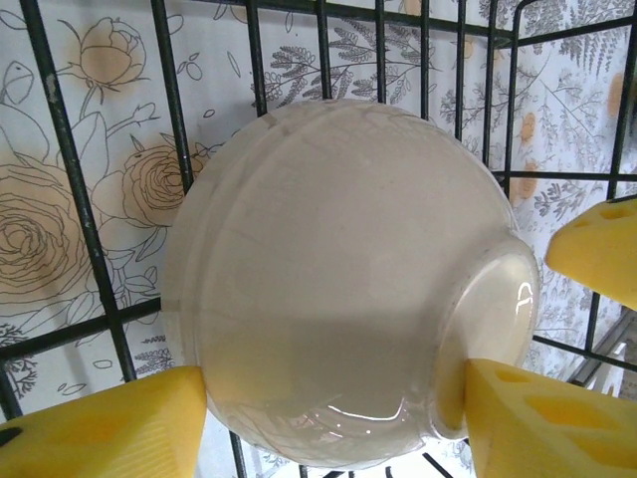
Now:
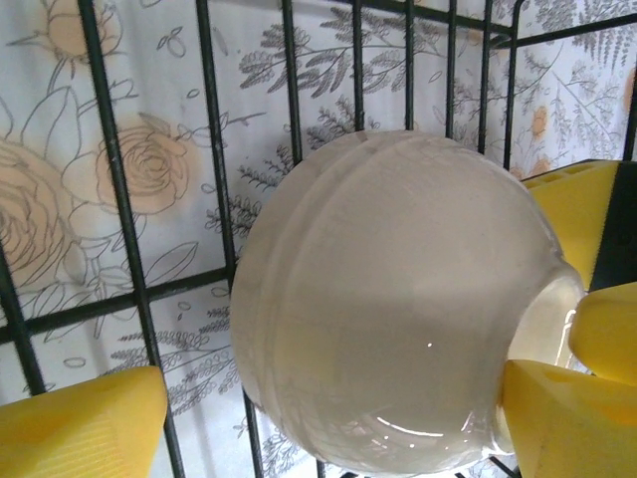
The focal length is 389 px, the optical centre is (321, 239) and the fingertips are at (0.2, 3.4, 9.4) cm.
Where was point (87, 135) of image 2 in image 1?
[114, 156]
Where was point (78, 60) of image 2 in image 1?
[106, 86]
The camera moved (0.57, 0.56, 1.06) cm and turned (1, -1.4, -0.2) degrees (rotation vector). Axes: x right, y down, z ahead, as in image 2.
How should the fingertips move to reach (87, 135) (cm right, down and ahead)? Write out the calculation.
Match in image 1: (114, 156)
Lens distortion: small
Without the rotation = (114, 156) rotated by (-1, 1.4, 0.2) degrees = (127, 163)
Shift in x = 127 - 87 = 40 px
Pixels from centre = 127 - 321 = -194 px
Depth = (focal length · move right - pixels from centre · move ahead) / shift = (389 · 0.57 - (-194) · 1.06) / 40 = (221.73 - (-205.64)) / 40 = 427.37 / 40 = 10.7 cm
Right of the camera = (x - centre x) · depth / focal length = (87 - 321) · 10.7 / 389 = -6.4 cm
Down from the camera = (y - centre y) · depth / focal length = (135 - 239) · 10.7 / 389 = -2.9 cm
Offset = (right, down, depth) - fingertips = (-6.4, -2.9, 10.7) - (0.2, 3.4, 9.4) = (-6.6, -6.3, 1.3) cm
Between the fingers? no
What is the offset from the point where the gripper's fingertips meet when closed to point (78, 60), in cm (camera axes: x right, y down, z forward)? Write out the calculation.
Match in image 1: (106, 86)
Lens distortion: small
Without the rotation = (106, 86) rotated by (-1, 1.4, 0.2) degrees = (120, 95)
Shift in x = 120 - 78 = 42 px
Pixels from centre = 120 - 321 = -201 px
Depth = (focal length · move right - pixels from centre · move ahead) / shift = (389 · 0.57 - (-201) · 1.06) / 42 = (221.73 - (-213.06)) / 42 = 434.79 / 42 = 10.4 cm
Right of the camera ≈ -6.6 cm
Down from the camera ≈ -4.9 cm
Offset = (right, down, depth) - fingertips = (-6.6, -4.9, 10.4) - (0.2, 3.4, 9.4) = (-6.8, -8.3, 1.0) cm
Between the fingers? no
